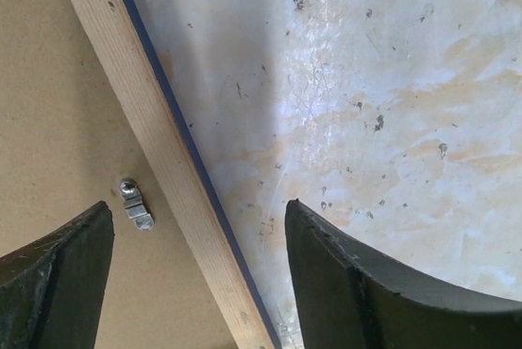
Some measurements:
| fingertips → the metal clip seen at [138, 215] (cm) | 2.8 |
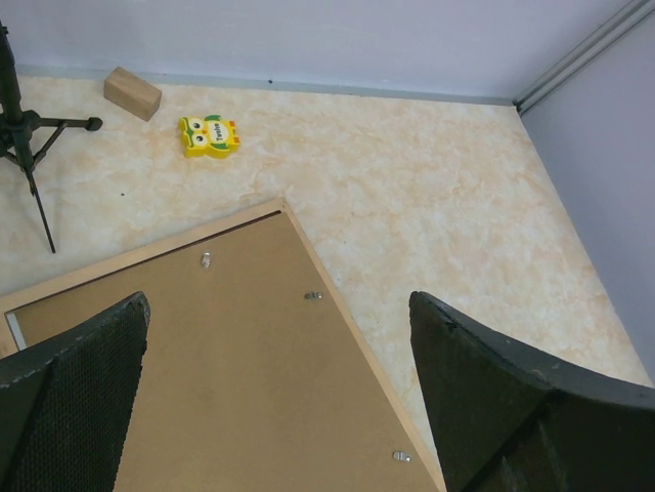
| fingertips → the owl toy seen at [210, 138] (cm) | 43.3 |
